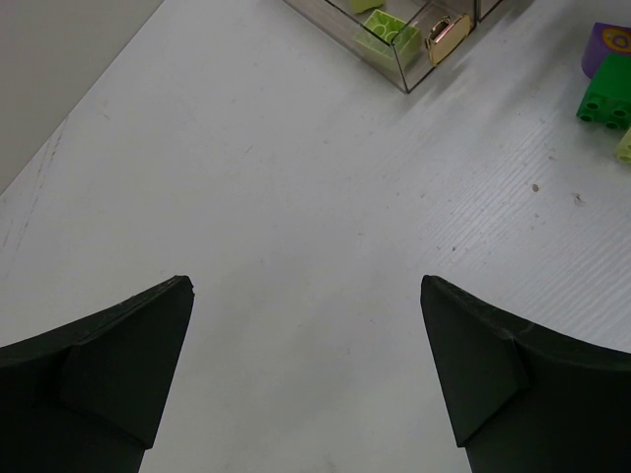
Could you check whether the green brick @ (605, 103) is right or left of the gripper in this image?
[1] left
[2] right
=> 2
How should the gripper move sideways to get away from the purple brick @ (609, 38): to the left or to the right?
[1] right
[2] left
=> 2
